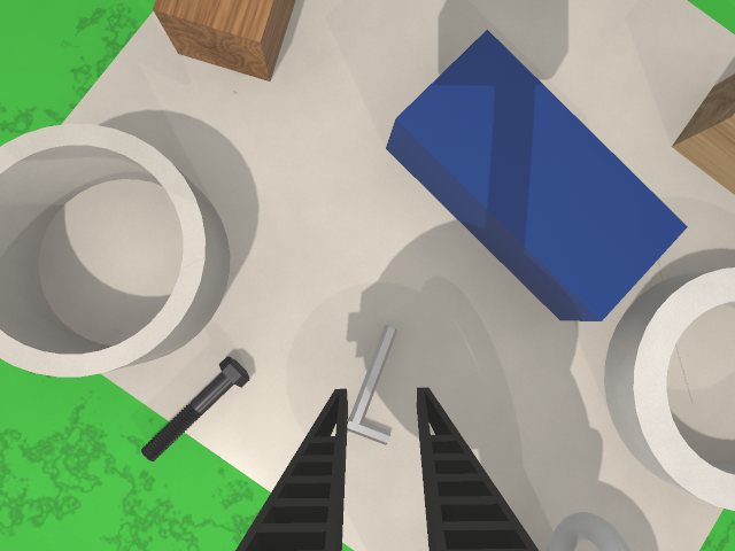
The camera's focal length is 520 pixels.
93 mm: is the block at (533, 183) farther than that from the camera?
Yes.
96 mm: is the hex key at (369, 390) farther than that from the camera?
Yes.
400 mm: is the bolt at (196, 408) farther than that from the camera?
No.
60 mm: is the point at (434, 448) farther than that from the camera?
Yes.
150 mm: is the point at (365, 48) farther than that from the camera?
Yes.
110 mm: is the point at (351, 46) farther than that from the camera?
Yes.
